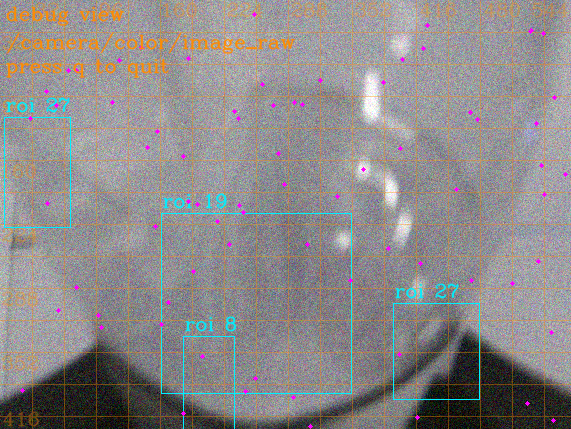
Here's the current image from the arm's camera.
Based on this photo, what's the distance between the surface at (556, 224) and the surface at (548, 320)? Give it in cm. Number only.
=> 6.2
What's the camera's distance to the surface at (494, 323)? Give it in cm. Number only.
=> 25.3
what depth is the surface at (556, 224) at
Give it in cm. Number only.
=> 27.6
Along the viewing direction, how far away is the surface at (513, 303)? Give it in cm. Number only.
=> 25.6
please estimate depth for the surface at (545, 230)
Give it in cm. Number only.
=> 27.4
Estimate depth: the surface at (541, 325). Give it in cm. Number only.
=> 25.1
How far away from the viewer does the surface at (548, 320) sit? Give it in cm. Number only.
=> 25.2
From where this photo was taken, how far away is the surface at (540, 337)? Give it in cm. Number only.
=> 24.8
